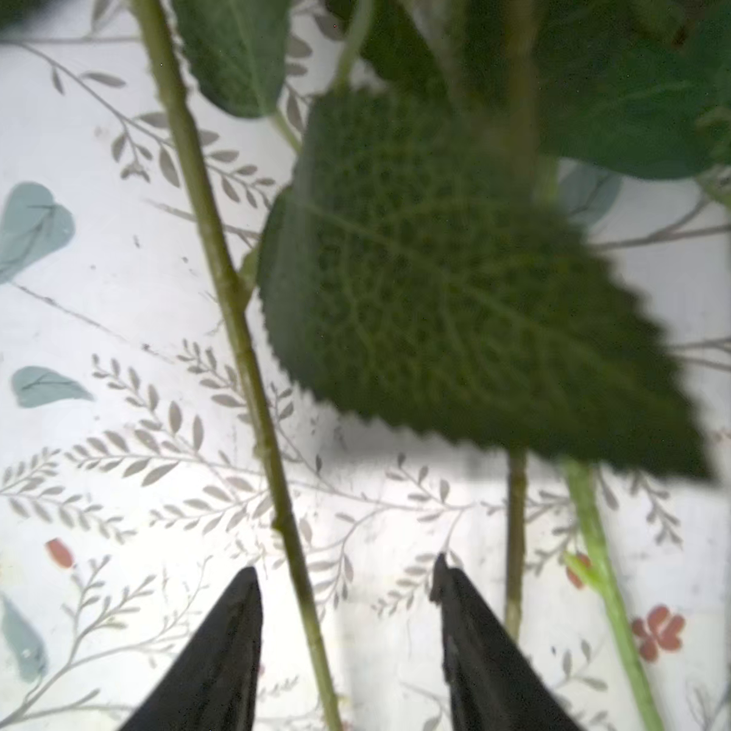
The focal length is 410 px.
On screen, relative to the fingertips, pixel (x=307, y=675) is lower.
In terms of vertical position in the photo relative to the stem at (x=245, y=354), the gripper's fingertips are further down.
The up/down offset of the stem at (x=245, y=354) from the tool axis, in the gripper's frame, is 0.040 m up.
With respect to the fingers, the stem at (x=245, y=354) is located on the left.
